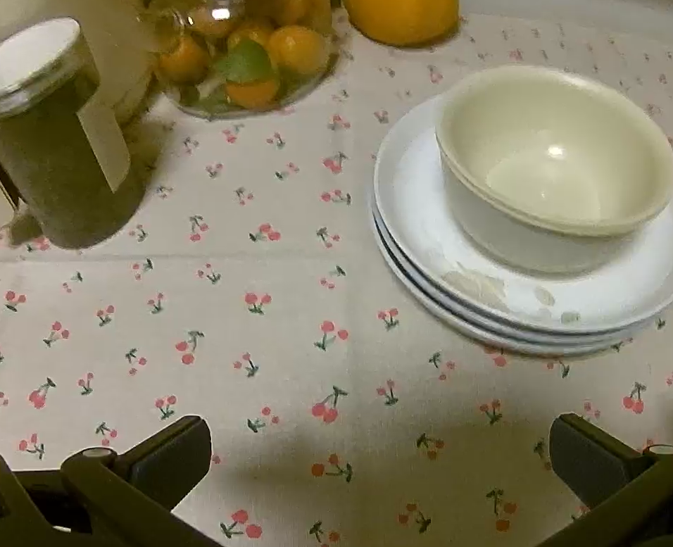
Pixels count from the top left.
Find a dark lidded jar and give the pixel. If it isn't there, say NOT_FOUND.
(53, 136)

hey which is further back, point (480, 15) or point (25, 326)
point (480, 15)

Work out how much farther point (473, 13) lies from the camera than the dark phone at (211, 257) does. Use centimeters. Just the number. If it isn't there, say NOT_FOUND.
NOT_FOUND

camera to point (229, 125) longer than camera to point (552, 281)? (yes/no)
yes

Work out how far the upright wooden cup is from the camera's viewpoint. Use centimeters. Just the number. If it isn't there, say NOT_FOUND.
NOT_FOUND

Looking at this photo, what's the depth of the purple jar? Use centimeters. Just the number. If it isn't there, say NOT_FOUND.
NOT_FOUND

